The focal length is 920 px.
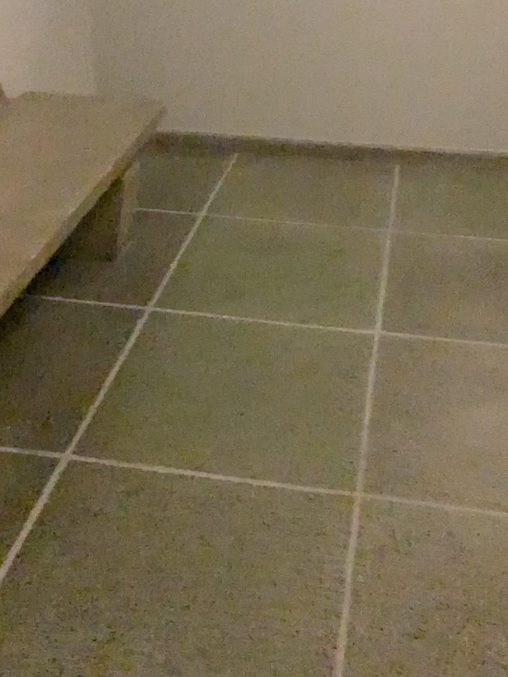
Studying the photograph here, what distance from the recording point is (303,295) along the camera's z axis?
281 cm

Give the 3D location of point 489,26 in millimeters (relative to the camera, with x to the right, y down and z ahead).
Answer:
(899, -1187, 3444)

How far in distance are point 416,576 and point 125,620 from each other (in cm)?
57

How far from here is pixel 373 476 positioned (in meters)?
2.11

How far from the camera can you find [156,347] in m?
2.55

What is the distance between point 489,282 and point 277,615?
1.49m

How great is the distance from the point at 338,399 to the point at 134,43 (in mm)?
2069

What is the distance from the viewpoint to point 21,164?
2.47 metres

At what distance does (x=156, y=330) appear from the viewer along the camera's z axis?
2.62m

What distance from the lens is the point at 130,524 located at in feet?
6.47

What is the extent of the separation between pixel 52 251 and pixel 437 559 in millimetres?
1185

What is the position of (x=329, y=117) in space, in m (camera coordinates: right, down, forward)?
(0.31, -0.91, 3.75)

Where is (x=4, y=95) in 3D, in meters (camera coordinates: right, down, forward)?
(-0.81, -0.79, 2.95)

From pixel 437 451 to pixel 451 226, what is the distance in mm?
1273

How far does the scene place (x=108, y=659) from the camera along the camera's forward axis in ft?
5.52

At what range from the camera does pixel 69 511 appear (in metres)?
2.00

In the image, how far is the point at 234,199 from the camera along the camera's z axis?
11.2ft
